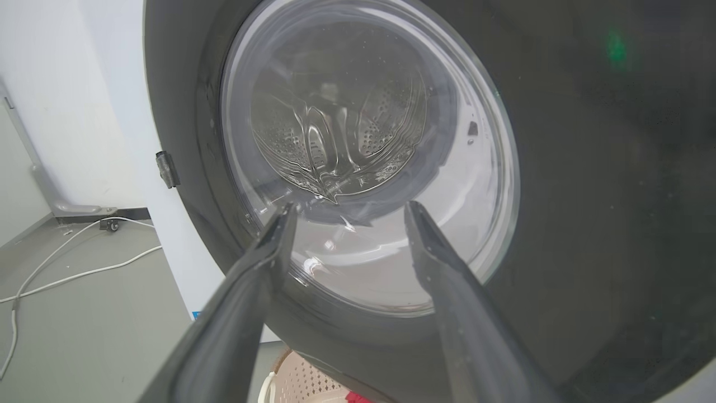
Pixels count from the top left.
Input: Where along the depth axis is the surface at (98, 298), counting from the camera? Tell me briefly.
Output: The depth of the surface at (98, 298) is 724 millimetres.
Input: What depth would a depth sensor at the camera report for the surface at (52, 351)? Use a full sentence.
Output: From where the picture was taken, the surface at (52, 351) is about 583 millimetres away.
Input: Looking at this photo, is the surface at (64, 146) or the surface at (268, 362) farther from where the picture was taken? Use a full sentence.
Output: Between the surface at (268, 362) and the surface at (64, 146), the one that lies farther from the camera is the surface at (64, 146).
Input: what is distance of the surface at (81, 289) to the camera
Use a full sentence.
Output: The distance between the camera and the surface at (81, 289) comes out to 747 millimetres.
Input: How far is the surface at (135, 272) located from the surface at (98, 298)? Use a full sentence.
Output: The surface at (135, 272) and the surface at (98, 298) are 107 millimetres apart.
